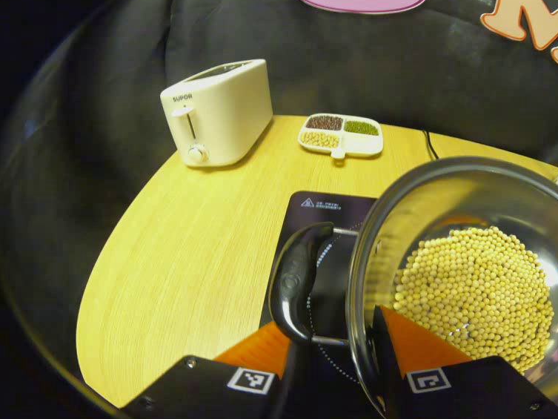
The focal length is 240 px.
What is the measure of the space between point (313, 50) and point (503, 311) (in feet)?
1.664

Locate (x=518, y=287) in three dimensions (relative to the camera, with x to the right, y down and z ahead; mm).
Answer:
(203, 81, 116)

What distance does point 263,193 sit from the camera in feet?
1.004

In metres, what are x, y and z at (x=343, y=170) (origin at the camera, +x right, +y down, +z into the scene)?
(0.091, -0.065, 0.328)

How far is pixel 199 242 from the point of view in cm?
26.3

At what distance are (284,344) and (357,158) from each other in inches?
12.71

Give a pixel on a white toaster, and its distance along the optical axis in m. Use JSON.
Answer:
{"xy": [219, 113], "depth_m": 0.273}

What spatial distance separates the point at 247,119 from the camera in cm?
31.9

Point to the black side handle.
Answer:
(297, 283)

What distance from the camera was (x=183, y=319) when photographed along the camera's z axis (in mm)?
200

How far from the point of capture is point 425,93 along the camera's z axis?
1.119 ft

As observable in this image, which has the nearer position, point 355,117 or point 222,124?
point 222,124

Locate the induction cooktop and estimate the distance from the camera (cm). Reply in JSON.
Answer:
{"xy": [327, 209], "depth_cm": 23.6}

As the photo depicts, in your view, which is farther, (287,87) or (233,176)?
(287,87)

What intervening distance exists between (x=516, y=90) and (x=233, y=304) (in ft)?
2.113

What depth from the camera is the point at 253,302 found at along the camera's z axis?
8.18 inches

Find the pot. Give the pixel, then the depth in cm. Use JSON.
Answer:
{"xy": [483, 276], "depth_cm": 13.7}

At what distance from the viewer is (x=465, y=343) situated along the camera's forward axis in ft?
0.346

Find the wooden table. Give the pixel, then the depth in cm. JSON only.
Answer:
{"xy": [193, 253], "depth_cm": 25.3}

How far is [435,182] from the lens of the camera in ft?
0.473

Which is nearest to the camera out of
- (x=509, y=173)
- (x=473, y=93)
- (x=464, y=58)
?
(x=509, y=173)

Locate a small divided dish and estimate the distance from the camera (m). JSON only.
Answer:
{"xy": [341, 133], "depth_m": 0.371}
